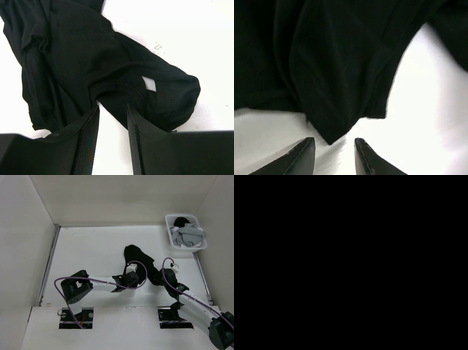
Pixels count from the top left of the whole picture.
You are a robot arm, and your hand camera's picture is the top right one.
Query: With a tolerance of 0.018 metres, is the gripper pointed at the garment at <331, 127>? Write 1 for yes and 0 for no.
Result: 1
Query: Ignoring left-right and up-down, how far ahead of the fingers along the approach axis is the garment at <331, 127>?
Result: approx. 0.3 inches
